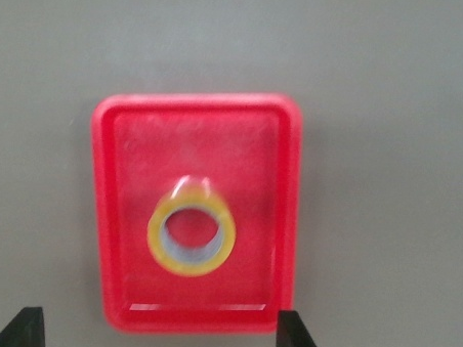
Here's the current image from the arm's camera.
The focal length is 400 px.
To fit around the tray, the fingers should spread 264 millimeters.
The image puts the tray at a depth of 574 millimeters.
